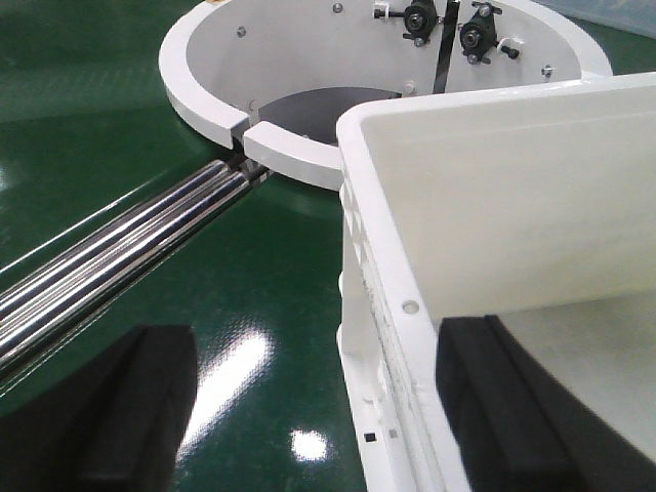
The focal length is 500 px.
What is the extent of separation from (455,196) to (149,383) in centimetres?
28.1

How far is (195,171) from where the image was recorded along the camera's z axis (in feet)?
2.072

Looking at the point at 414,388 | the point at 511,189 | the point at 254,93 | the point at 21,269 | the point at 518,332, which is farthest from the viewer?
the point at 254,93

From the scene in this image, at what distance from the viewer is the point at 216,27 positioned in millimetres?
872

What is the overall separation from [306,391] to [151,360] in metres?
0.345

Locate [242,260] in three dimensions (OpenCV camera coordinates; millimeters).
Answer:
(-76, 37, 523)

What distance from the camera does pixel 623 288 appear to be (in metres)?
0.442

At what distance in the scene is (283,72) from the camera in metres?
1.027

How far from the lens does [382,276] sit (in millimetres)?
208

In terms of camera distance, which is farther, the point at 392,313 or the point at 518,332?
the point at 518,332

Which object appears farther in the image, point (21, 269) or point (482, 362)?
point (21, 269)

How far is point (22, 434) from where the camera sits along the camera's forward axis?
0.244ft

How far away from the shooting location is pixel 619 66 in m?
0.770

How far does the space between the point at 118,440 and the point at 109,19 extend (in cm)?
106.3

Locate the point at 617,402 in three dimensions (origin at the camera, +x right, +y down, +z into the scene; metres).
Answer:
(0.228, 0.133, 0.384)

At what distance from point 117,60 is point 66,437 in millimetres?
891

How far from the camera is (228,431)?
40.3cm

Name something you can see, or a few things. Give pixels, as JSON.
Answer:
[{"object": "white ring hub", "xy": [277, 145]}]
